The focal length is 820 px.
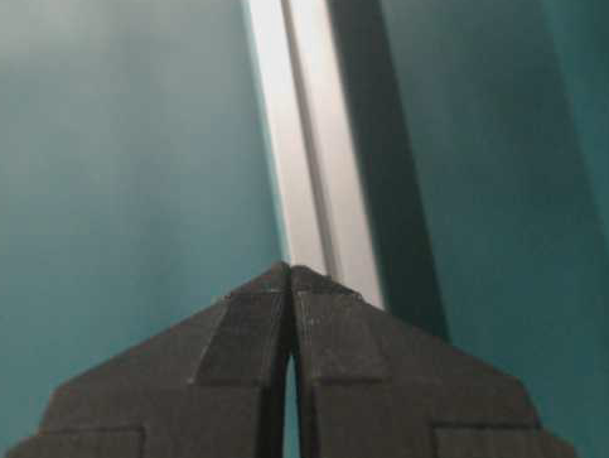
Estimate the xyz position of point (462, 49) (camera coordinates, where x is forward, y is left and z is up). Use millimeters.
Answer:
(358, -68, 77)

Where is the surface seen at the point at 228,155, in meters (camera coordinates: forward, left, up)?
(0.363, 0.033, 0.032)

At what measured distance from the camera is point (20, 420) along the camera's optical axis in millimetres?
345

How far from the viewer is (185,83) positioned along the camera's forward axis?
1.231 ft

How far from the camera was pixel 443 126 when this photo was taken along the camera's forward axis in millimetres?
349

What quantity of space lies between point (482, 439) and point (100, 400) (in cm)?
3.9

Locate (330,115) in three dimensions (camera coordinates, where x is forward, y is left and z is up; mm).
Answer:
(338, -11, 47)

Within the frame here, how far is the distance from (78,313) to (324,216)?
0.12m

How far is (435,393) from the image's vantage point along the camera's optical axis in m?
0.09

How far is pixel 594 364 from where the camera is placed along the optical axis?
0.32 m

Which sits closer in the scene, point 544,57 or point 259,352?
point 259,352

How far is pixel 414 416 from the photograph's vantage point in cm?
8.3

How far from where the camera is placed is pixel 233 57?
0.37 meters

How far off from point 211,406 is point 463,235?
0.852ft

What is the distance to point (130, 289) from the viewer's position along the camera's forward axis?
0.35 meters

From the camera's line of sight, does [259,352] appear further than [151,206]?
No

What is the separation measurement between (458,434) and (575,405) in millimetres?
254

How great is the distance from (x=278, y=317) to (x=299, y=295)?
0.038 feet

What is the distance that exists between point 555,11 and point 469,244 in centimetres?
11.0

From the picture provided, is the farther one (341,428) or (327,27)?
(327,27)

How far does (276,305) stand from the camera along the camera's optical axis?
0.12 meters
